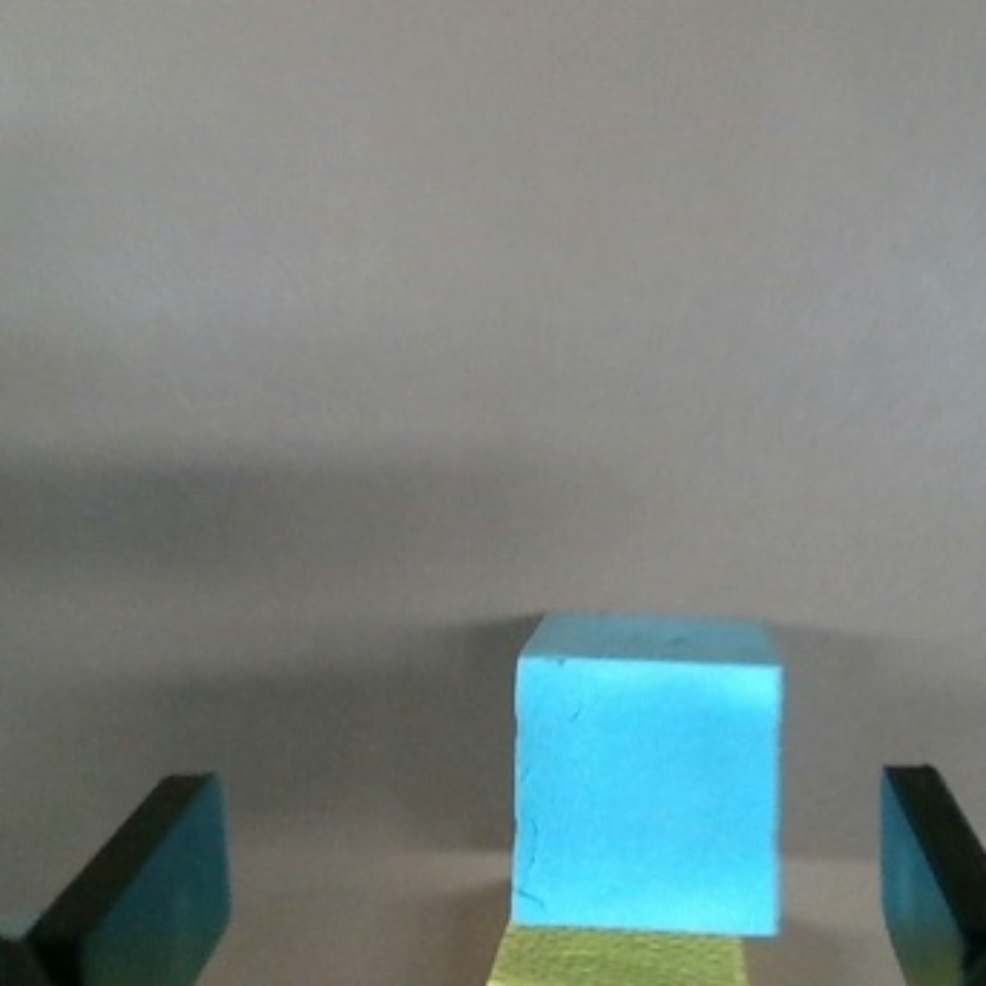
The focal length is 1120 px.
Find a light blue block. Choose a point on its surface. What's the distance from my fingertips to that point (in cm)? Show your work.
Where the fingertips would meet: pixel (557, 783), depth ≈ 16.4 cm
Light blue block: pixel (645, 717), depth ≈ 24.0 cm
Forward = object depth − fingertip depth = 24.0 − 16.4 = 7.6 cm
Right of the fingertips ≈ 1.4 cm
Down from the fingertips ≈ 1.3 cm
Straight-line distance = √(forward² + right² + down²) = √(7.6² + 1.4² + 1.3²) = 7.8 cm
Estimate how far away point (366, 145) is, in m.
0.313
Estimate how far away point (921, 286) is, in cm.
30.4
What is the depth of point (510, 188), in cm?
31.0
